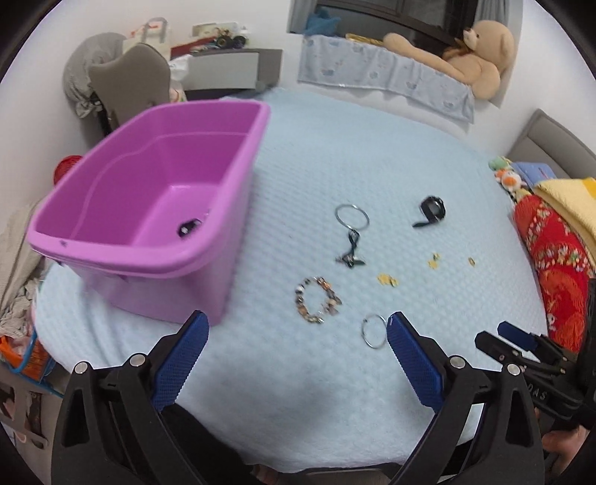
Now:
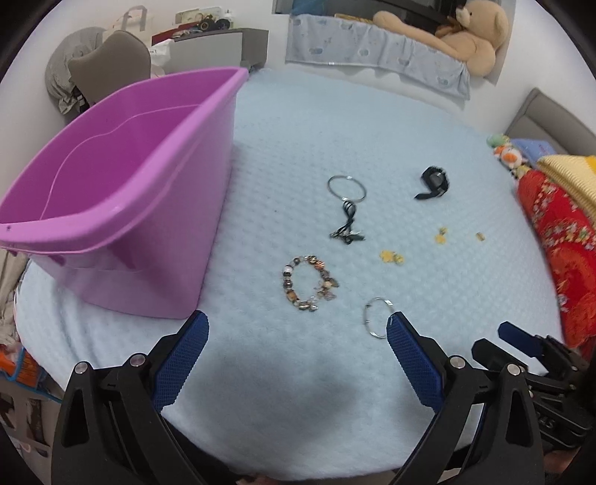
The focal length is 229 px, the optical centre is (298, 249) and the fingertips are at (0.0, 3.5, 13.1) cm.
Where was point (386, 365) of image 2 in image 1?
[379, 370]
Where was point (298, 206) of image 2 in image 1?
[309, 233]
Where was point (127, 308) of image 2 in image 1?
[158, 315]
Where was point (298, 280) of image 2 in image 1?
[308, 297]
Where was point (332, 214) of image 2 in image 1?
[338, 241]
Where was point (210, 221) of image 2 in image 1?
[234, 242]
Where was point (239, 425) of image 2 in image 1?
[255, 417]
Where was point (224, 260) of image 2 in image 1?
[246, 277]
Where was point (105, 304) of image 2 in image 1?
[136, 309]
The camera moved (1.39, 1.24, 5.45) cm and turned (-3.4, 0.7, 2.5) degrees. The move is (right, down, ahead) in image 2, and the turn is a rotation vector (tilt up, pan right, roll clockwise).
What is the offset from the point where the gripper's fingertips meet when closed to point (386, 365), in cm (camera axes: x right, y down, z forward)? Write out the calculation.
Match in image 1: (379, 370)
Lens distortion: too large to triangulate
Estimated depth ~ 22.3 cm
Right of the camera ~ 10.0 cm
Down from the camera ~ 13.1 cm
Offset = (right, down, depth) - fingertips = (10.0, 13.1, 22.3) - (0.0, 3.5, 13.1) = (10.0, 9.6, 9.2) cm
Is that point where the fingertips would close? no
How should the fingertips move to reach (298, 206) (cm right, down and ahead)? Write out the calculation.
Match in image 1: (309, 233)
Lens distortion: small
Corrected for the turn = (309, 233) rotated by (3.4, -0.7, -2.5) degrees = (305, 219)
Disparity in y = 219 - 206 = 13 px
Pixels from centre = 219 - 249 = -30 px
Depth = (focal length * move down - pixels from centre * move ahead) / disparity = (229 * 1.24 - (-30) * 5.45) / 13 = (283.96 - (-163.5)) / 13 = 447.46 / 13 = 34.4 cm
Right of the camera = (x - centre x) * depth / focal length = (298 - 298) * 34.4 / 229 = 0.0 cm
Down from the camera = (y - centre y) * depth / focal length = (206 - 249) * 34.4 / 229 = -6.5 cm
Offset = (right, down, depth) - fingertips = (0.0, -6.5, 34.4) - (0.0, 3.5, 13.1) = (0.0, -10.0, 21.3) cm
Is that point where the fingertips would close? no
